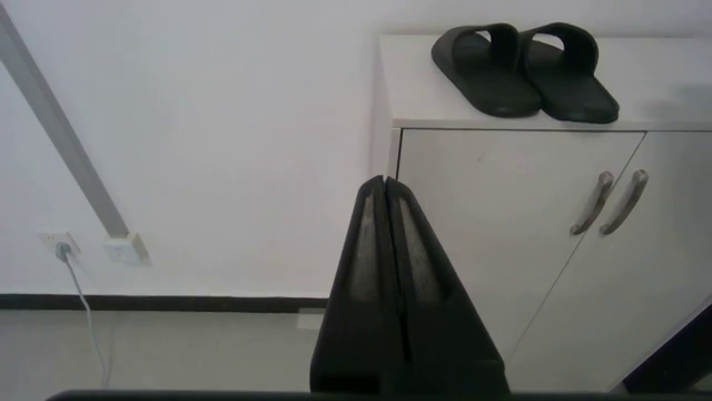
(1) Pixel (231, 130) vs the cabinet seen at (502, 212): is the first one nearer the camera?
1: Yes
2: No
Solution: 2
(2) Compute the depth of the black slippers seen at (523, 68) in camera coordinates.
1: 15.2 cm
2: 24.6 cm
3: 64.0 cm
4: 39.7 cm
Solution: 4
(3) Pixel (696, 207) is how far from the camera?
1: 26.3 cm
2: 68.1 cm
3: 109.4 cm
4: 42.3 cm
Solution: 4
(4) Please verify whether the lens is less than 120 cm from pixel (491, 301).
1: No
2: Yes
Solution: 2
